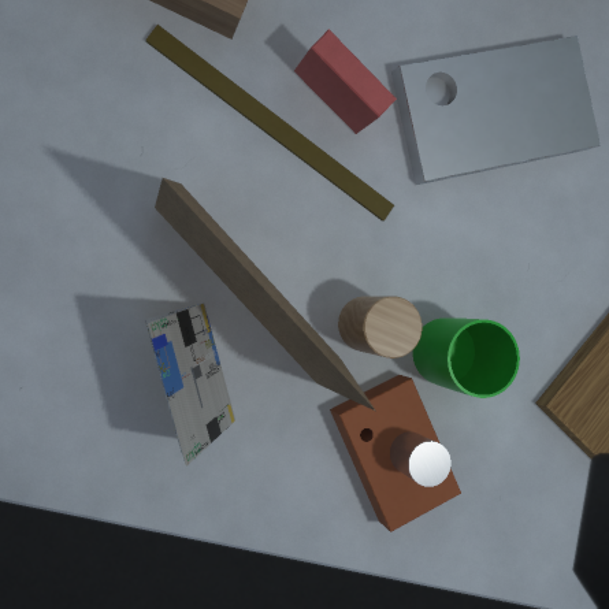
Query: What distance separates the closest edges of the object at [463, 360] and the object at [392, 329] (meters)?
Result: ~0.016 m
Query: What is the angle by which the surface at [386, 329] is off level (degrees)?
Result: ~0 deg
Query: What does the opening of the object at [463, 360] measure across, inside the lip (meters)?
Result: ~0.038 m
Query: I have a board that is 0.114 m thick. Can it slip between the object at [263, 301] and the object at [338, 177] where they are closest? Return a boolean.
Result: false
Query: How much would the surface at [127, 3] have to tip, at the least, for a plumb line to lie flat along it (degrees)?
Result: ~90 deg
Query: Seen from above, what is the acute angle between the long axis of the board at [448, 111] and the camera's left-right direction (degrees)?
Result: ~13 deg
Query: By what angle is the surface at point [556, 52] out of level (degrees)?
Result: ~0 deg
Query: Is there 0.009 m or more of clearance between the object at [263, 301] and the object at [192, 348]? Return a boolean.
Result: true
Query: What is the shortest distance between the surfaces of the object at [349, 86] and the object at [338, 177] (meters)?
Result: ~0.021 m
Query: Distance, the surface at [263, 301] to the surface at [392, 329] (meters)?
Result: ~0.076 m
